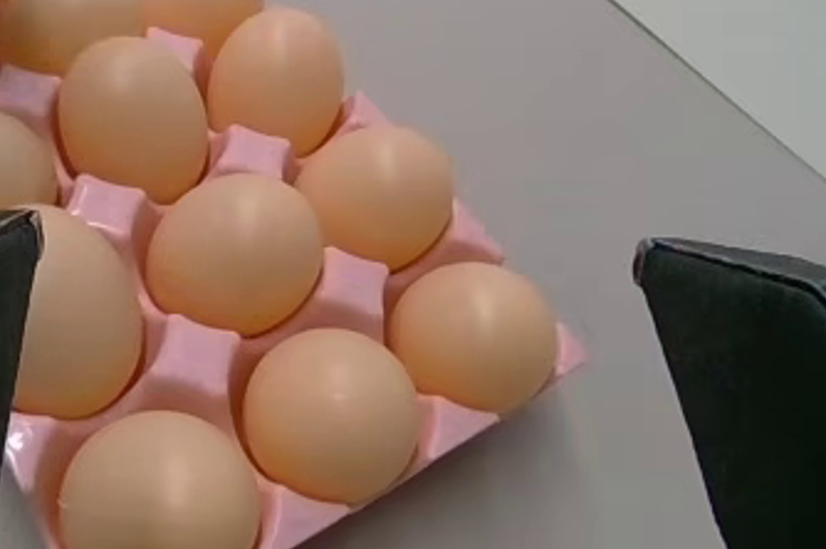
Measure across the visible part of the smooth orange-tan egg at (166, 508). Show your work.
Actual size ≈ 4.2 cm
Edges: (58, 508), (260, 508)
Size in the image = 260 - 58 = 202 px
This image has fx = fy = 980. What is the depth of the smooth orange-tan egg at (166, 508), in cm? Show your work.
Distance from the camera = focal length × actual size / size in the image = 980 × 4.2 / 202 = 20.4 cm
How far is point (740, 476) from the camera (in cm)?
8.4
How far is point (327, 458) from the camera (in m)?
0.208
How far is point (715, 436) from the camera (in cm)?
8.8
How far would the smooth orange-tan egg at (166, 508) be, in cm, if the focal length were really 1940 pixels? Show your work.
Distance from the camera = focal length × actual size / size in the image = 1940 × 4.2 / 202 = 40.3 cm
